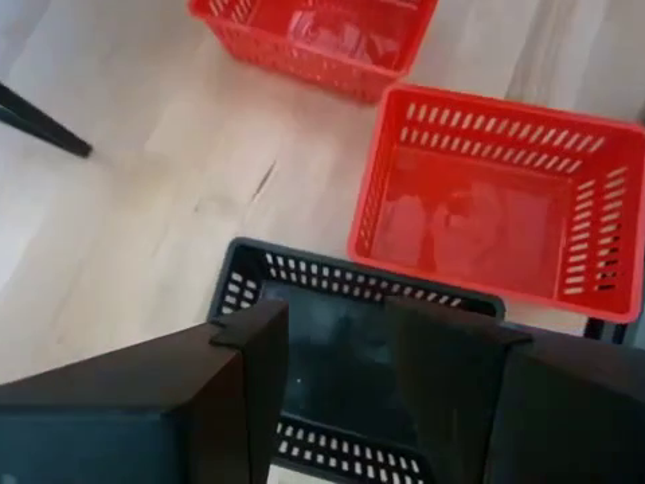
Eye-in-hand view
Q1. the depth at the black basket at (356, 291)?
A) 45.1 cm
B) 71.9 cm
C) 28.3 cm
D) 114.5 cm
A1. C)

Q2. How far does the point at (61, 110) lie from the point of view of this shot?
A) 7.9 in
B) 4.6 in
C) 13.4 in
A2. C)

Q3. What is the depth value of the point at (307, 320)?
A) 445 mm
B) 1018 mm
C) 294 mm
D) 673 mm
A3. C)

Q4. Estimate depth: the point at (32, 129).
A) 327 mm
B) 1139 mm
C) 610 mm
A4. A)

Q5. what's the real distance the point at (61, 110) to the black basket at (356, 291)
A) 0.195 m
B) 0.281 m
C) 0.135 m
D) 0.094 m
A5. B)

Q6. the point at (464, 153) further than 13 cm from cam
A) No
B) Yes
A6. B)

